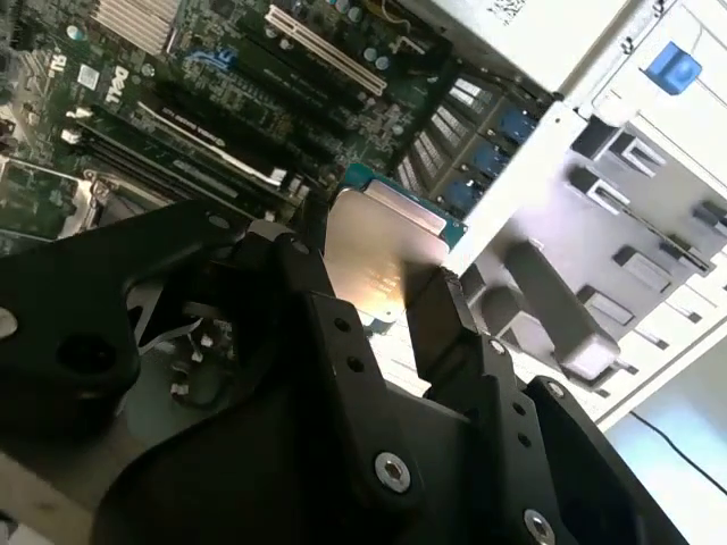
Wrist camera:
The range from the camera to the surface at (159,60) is 0.301 meters.
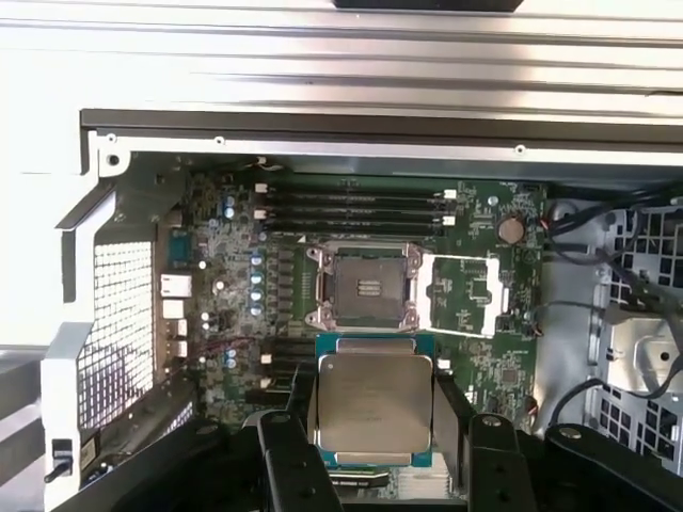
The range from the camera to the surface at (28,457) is 0.354 meters.
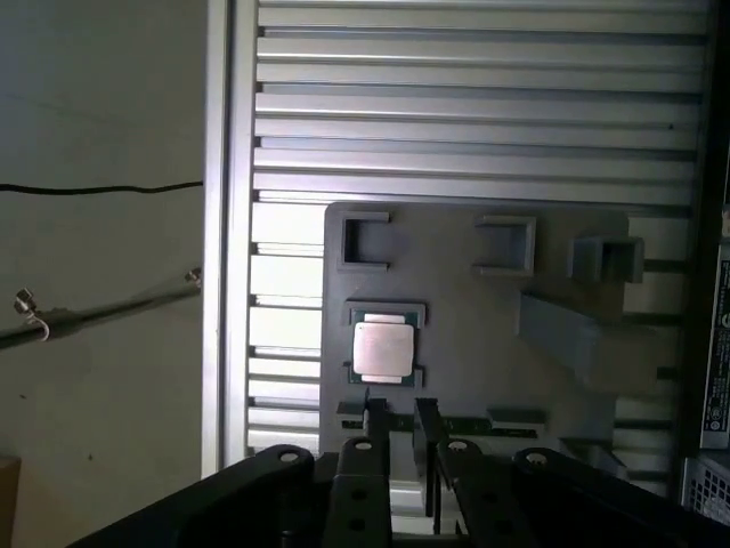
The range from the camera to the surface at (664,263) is 0.323 meters.
